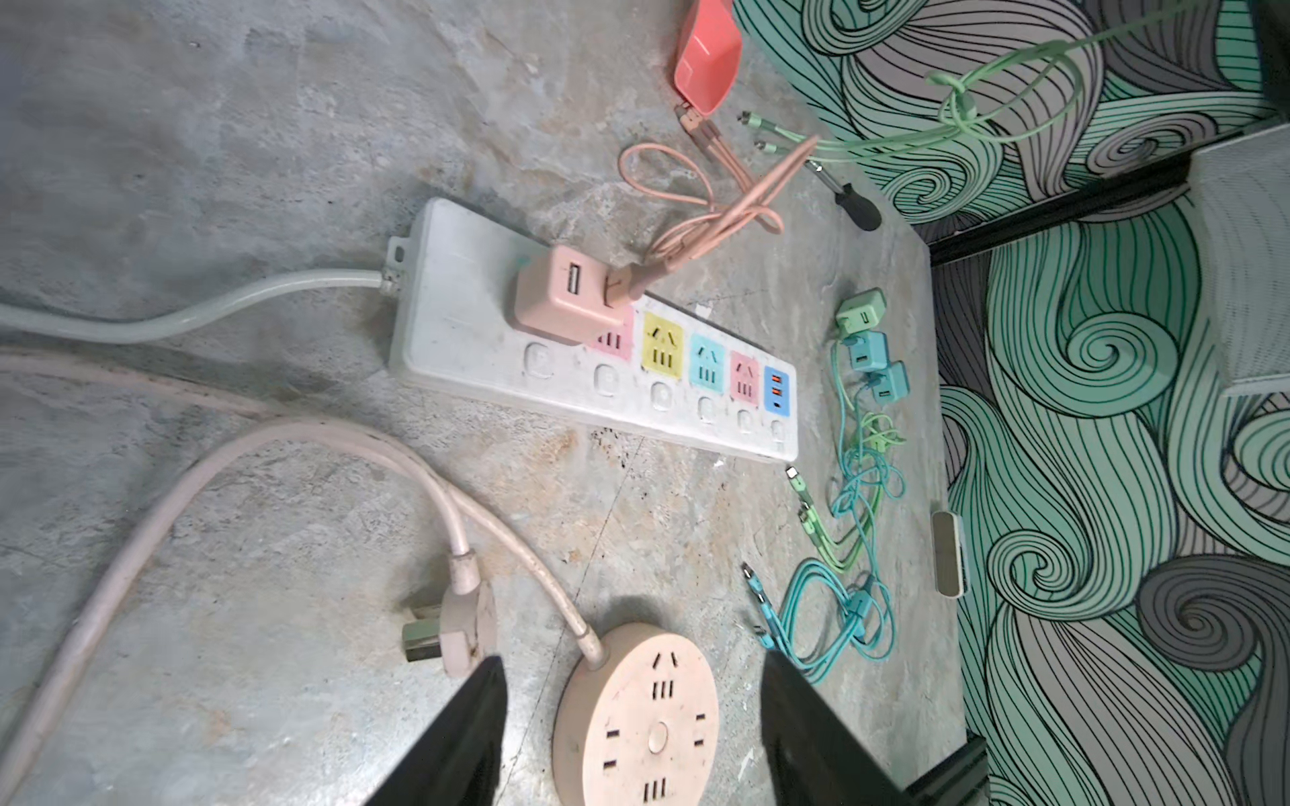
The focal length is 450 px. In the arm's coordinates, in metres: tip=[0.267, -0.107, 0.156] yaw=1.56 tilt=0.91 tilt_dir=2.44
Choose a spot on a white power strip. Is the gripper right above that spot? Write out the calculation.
White power strip: pixel (674, 381)
Where the gripper would land: (423, 588)
Error right in the picture: about 0.132 m
Error up in the picture: about 0.105 m
Picture right, in the arm's axes = (cos(yaw), sin(yaw)) = (cos(1.56), sin(1.56)) = (0.011, 1.000)
Picture up, in the arm's axes = (-sin(yaw), cos(yaw)) = (-1.000, 0.011)
Move = error right * picture right + error up * picture up = 0.132 * (0.011, 1.000) + 0.105 * (-1.000, 0.011) = (-0.104, 0.133) m
Target = tip + move = (0.267, -0.107) + (-0.104, 0.133) = (0.163, 0.026) m
Distance to move = sqrt((-0.104)^2 + 0.133^2) = 0.169 m
Lined up (within 0.02 m)? 0.169 >= 0.02, so no
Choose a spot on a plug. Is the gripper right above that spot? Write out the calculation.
Plug: pixel (562, 309)
Where the gripper would land: (423, 588)
Error right in the picture: about 0.027 m
Error up in the picture: about 0.109 m
Picture right, in the arm's axes = (cos(yaw), sin(yaw)) = (cos(1.56), sin(1.56)) = (0.011, 1.000)
Picture up, in the arm's axes = (-sin(yaw), cos(yaw)) = (-1.000, 0.011)
Move = error right * picture right + error up * picture up = 0.027 * (0.011, 1.000) + 0.109 * (-1.000, 0.011) = (-0.109, 0.028) m
Target = tip + move = (0.267, -0.107) + (-0.109, 0.028) = (0.158, -0.079) m
Distance to move = sqrt((-0.109)^2 + 0.028^2) = 0.113 m
Lined up (within 0.02 m)? 0.113 >= 0.02, so no
